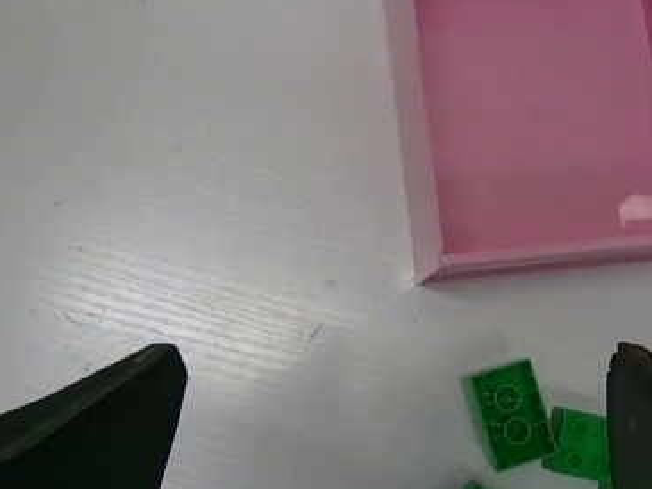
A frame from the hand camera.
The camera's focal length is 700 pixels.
Q: Give me the range from the camera to the surface at (451,168). A rough figure will do.
A: 0.36 metres
Q: Please determine how far apart the surface at (8,389) and the surface at (615,197) are. A rough figure will do.
A: 0.32 metres
Q: Distance of the surface at (8,389) from the lens? A rough figure will do.
A: 0.34 metres
